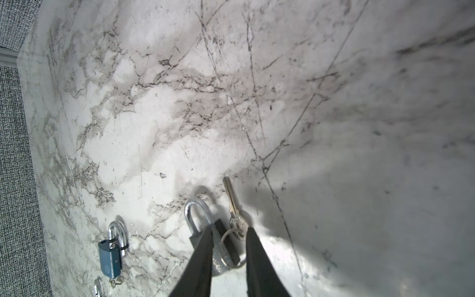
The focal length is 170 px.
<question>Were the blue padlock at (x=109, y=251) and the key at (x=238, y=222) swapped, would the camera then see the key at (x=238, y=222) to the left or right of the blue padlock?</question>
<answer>left</answer>
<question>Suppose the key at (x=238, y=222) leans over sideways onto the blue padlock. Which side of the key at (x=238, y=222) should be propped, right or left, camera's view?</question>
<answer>left</answer>
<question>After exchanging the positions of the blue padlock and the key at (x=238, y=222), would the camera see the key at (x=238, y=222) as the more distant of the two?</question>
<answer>yes</answer>
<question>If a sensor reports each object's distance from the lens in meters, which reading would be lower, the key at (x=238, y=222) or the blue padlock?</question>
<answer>the key</answer>
